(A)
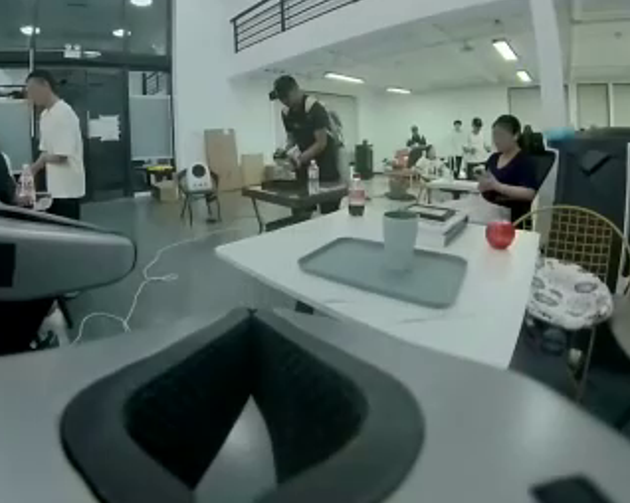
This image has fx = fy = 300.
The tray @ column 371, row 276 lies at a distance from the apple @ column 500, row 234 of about 39 cm.
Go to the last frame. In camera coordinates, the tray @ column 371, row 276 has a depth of 66 cm.
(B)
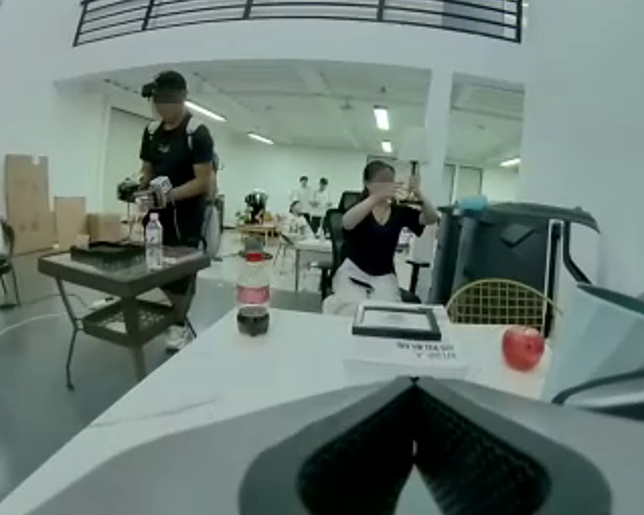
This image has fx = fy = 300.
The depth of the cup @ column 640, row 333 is 7 cm.
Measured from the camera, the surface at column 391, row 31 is 248 cm away.
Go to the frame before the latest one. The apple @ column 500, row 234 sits 76 cm from the camera.
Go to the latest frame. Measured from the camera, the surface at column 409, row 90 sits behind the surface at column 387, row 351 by 281 cm.
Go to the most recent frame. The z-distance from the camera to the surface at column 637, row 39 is 79 cm.
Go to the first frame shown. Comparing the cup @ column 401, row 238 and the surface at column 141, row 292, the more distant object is the surface at column 141, row 292.
